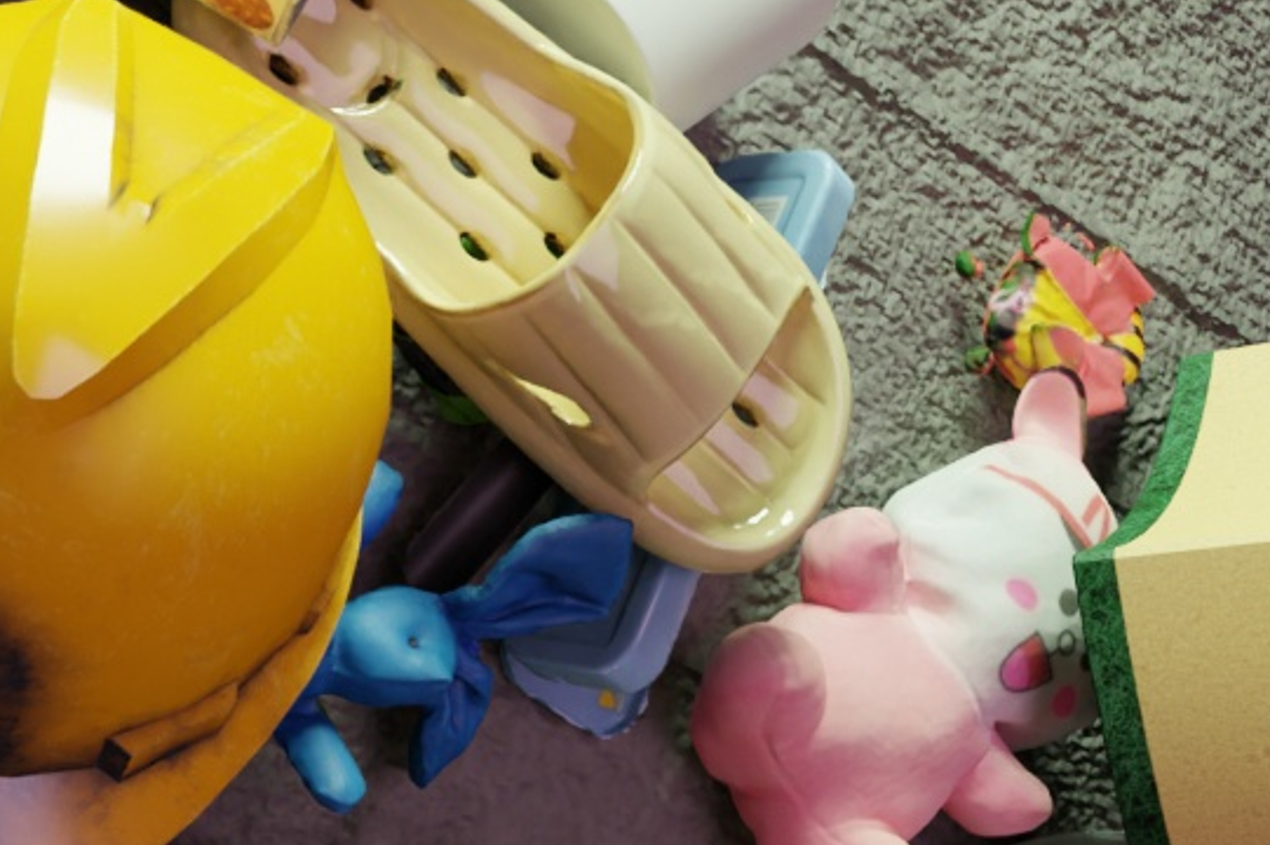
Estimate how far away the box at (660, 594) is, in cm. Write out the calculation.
Edges: (812, 150), (556, 717)
Actual span ≈ 21.7 cm
Span in pixels = √((812 − 556)² + (717 − 150)²) = 622 px
Focal length ≈ 2150 px
Depth = focal length × actual span ÷ span in pixels = 2150 × 21.7 ÷ 622 = 75.0 cm
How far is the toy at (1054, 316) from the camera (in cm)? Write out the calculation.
Edges: (956, 271), (1145, 342)
Actual span ≈ 8.2 cm
Span in pixels = √((1145 − 956)² + (342 − 271)²) = 202 px
Depth = focal length × actual span ÷ span in pixels = 2150 × 8.2 ÷ 202 = 87.3 cm
